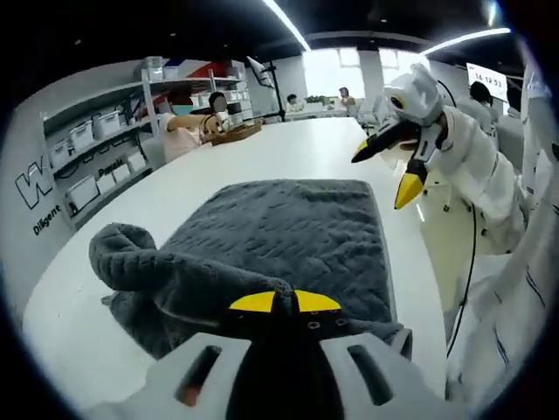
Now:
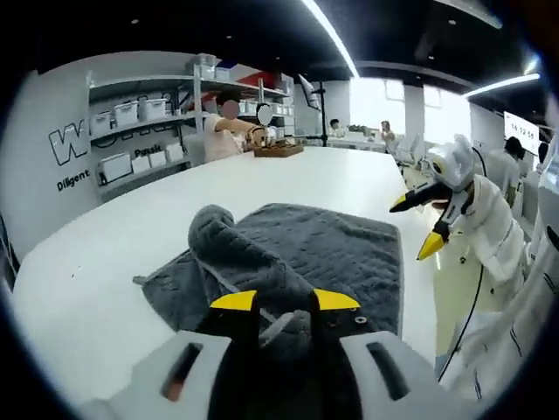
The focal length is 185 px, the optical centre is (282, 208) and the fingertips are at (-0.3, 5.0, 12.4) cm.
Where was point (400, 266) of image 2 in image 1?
[378, 224]
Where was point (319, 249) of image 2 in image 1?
[279, 222]
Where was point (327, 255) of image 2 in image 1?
[288, 228]
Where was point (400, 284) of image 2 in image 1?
[382, 246]
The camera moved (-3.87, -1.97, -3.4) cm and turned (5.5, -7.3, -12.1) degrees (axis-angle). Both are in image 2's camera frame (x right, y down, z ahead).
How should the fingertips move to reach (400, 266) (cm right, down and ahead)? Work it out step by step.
Match in image 1: (378, 224)
Lens distortion: too large to triangulate
Estimated depth ≈ 23.9 cm
Right of the camera ≈ 18.6 cm
Down from the camera ≈ 9.1 cm
From the fingertips = (right, down, depth) − fingertips = (18.6, 9.1, 23.9) − (-0.3, 5.0, 12.4) = (18.9, 4.1, 11.5) cm
Would the fingertips close on that exact spot? no
